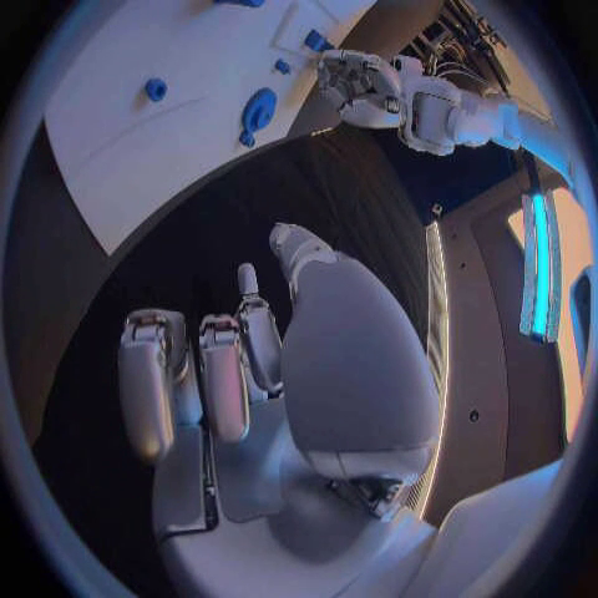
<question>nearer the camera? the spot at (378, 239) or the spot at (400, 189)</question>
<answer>spot at (378, 239)</answer>
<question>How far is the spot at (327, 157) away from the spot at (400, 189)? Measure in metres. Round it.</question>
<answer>1.5</answer>
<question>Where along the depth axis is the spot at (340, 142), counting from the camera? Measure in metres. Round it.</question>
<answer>1.2</answer>
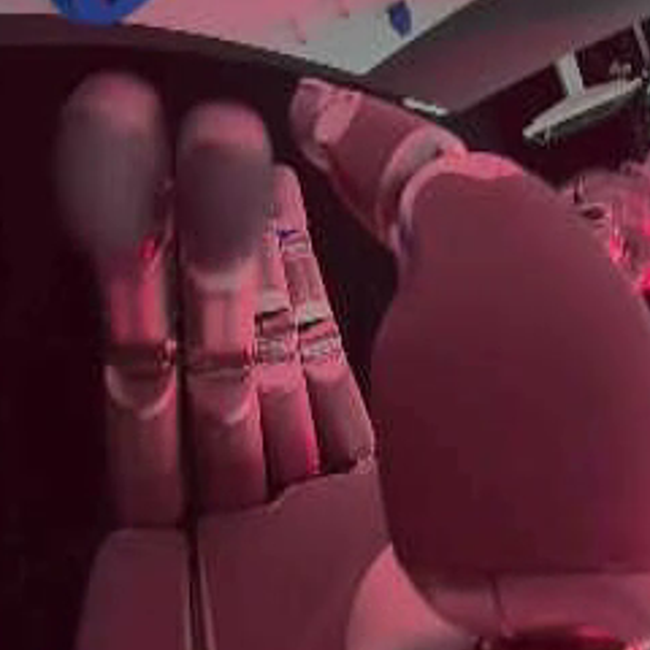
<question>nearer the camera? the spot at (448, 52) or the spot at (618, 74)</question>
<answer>spot at (448, 52)</answer>
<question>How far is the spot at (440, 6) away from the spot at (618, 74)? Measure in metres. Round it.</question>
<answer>1.5</answer>
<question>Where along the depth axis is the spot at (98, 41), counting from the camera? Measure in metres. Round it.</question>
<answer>0.2</answer>
